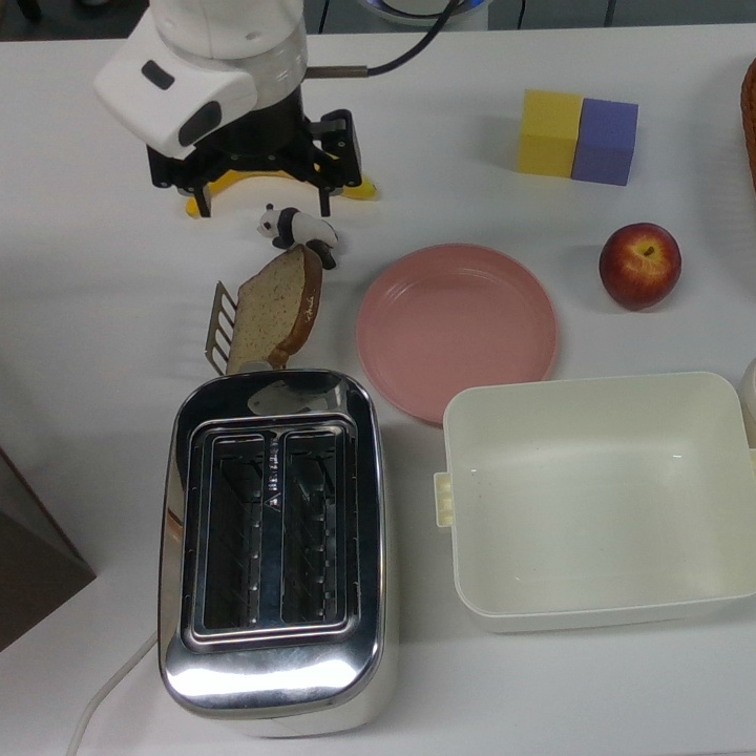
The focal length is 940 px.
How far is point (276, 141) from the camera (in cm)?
62.7
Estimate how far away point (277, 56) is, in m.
0.551
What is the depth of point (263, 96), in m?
0.573
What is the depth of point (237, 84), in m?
0.549
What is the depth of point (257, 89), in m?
0.566
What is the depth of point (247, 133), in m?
0.611
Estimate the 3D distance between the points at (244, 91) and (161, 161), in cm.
14.2
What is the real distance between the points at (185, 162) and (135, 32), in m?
0.155
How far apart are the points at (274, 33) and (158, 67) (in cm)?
7.2
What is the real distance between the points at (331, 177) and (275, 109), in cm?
11.3
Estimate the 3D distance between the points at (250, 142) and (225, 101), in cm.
6.3
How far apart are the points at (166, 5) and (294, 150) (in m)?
0.165
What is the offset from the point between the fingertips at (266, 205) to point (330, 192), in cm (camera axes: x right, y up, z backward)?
5.5, 0.6, 2.0
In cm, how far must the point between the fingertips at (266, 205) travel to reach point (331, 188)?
6.8
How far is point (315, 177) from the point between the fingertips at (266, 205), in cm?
6.9
